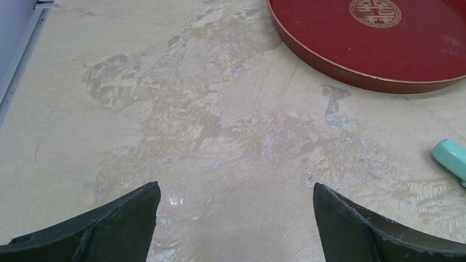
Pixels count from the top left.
Q1. From the jaws, how far left or right is the red tray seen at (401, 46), in mm? Use signs: + is right.
A1. +198

Q2. Still short of the red tray after the jaws advance 340mm straight ahead? True or false?
A2. false

